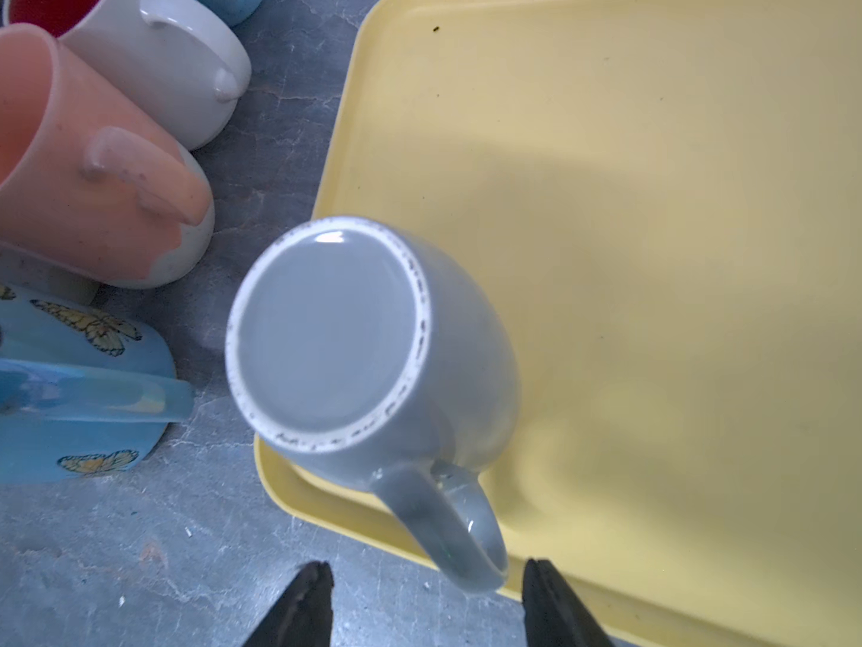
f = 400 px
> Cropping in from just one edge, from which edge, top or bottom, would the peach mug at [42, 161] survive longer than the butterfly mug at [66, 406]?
Bottom.
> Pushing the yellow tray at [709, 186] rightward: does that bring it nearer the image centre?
No.
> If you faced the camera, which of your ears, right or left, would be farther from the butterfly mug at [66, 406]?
Left.
